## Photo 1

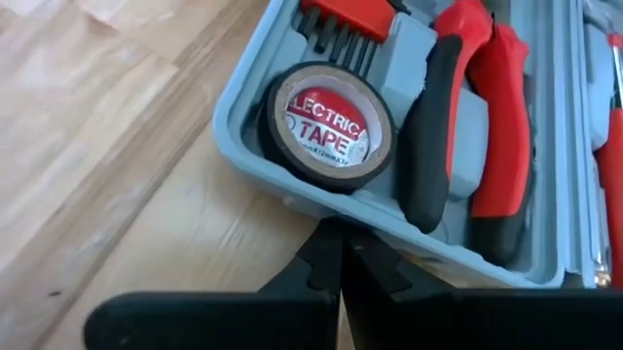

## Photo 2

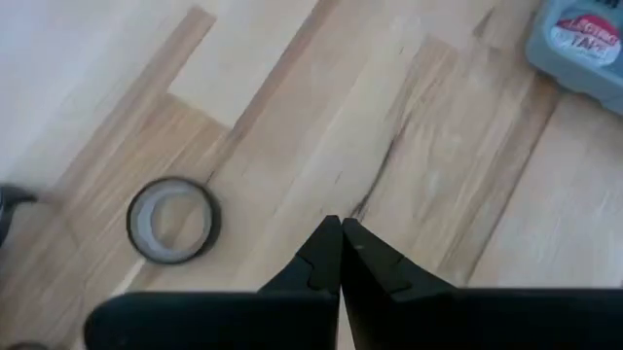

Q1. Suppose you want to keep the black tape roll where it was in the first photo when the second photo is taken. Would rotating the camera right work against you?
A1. Yes

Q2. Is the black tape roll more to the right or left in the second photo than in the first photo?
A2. Left

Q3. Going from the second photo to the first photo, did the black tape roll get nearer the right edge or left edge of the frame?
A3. Right edge

